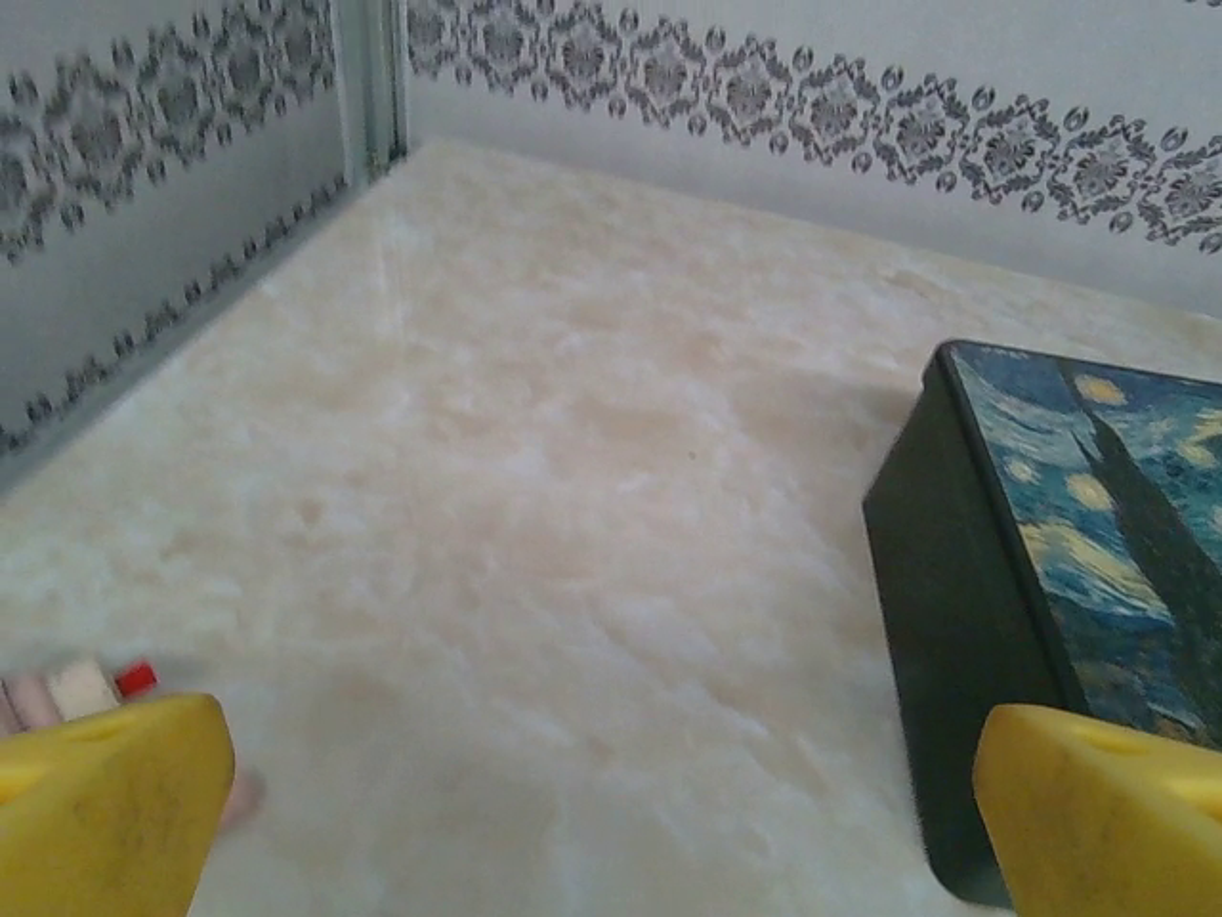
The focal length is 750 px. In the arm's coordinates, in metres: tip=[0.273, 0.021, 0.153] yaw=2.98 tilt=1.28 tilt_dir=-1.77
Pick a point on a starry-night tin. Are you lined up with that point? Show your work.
Starry-night tin: at (1068, 574)
Where the gripper would land if it went straight down: below the picture
Offset right in the picture ≈ 0.139 m
Offset up in the picture ≈ 0.086 m
Picture right, in the arm's axes = (cos(yaw), sin(yaw)) = (cos(2.98), sin(2.98)) = (-0.987, 0.161)
Picture up, in the arm's axes = (-sin(yaw), cos(yaw)) = (-0.161, -0.987)
Move = offset right × picture right + offset up × picture up = 0.139 × (-0.987, 0.161) + 0.086 × (-0.161, -0.987) = (-0.151, -0.063) m
New position = tip + move = (0.273, 0.021) + (-0.151, -0.063) = (0.122, -0.042) m
Length of the move = √((-0.151)² + (-0.063)²) = 0.164 m
Lined up (within 0.02 m)? 0.164 ≥ 0.02, so no
